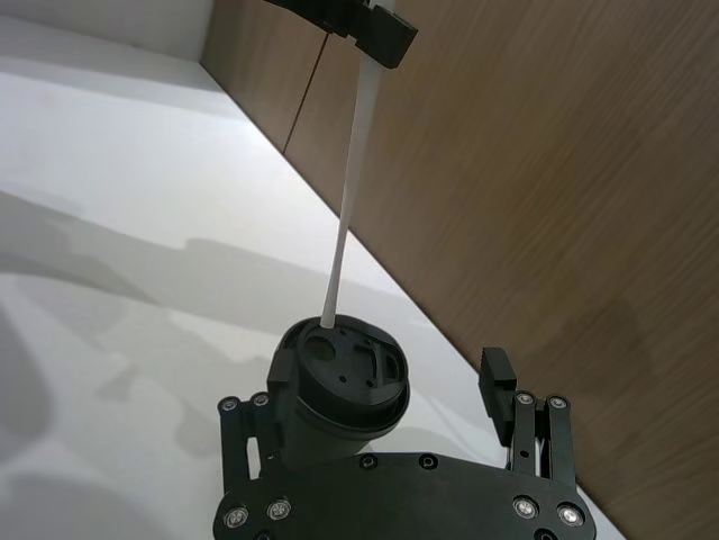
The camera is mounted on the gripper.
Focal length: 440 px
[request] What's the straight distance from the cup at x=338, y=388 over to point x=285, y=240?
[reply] 31.6 cm
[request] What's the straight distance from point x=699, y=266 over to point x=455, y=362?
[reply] 24.3 cm
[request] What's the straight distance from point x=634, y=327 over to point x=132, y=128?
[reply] 63.6 cm
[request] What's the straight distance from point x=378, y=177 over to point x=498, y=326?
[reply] 24.4 cm
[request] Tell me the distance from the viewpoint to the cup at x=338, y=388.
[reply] 24.9 cm
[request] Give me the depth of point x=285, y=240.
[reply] 53.8 cm
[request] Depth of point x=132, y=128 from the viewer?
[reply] 59.4 cm
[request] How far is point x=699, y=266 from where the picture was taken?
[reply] 34.1 cm
